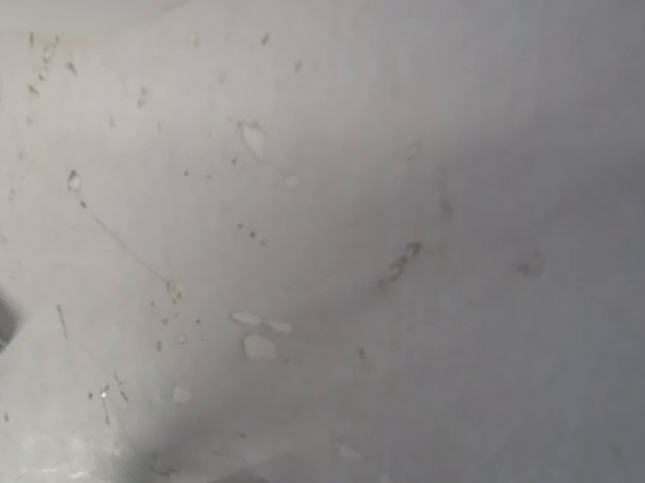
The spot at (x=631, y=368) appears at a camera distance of 10cm.
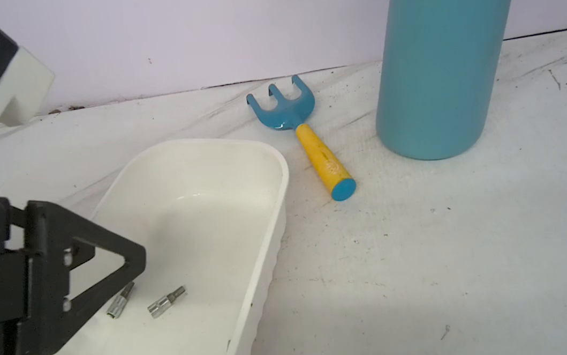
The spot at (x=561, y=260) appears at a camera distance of 29cm.
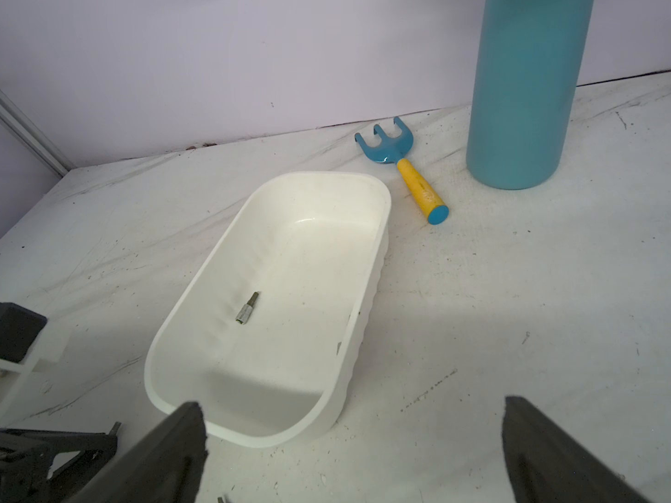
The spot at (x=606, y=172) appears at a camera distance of 32cm.
